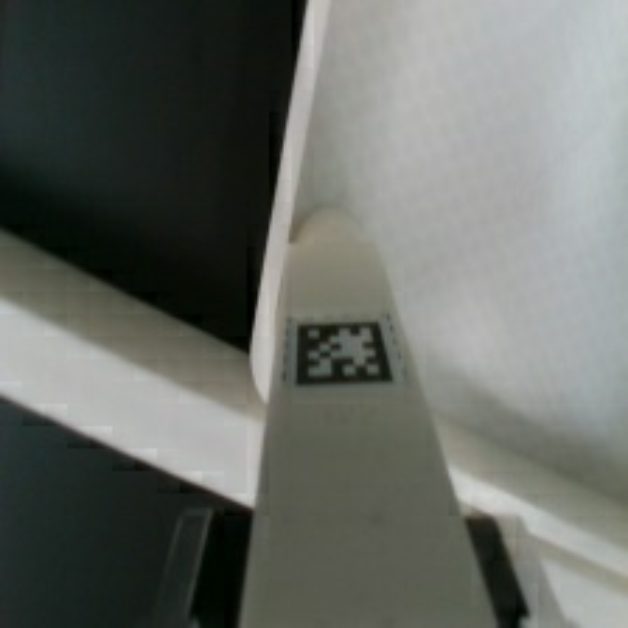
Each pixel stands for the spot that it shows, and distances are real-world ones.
The vector from pixel 256,329 to pixel 606,220 has a length of 139 millimetres.
Pixel 360,169 appears at a camera distance of 169 millimetres.
In camera coordinates, pixel 606,220 has a depth of 175 millimetres.
From where the picture was taken, pixel 592,407 is about 191 millimetres away.
Seen from the camera, pixel 256,329 lies at a depth of 162 millimetres.
Between pixel 592,407 and pixel 360,169, the distance is 117 millimetres.
